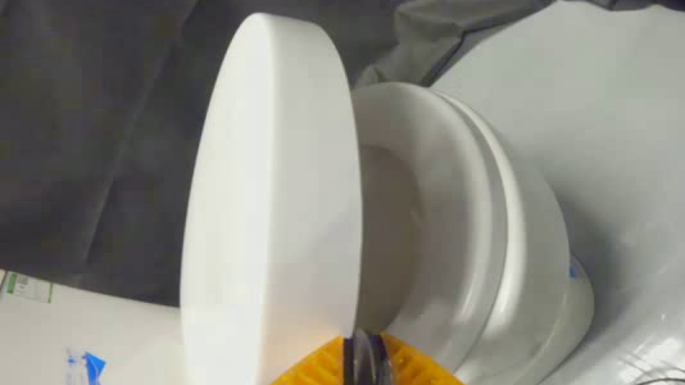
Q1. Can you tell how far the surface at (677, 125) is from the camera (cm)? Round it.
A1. 47

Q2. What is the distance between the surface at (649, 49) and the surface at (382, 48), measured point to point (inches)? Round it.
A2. 24

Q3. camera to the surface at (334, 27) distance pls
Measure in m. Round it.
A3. 0.86

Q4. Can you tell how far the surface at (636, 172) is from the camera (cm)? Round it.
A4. 51

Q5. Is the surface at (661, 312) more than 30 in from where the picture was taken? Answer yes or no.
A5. No

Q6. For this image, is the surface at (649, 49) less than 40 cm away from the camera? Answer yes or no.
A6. No

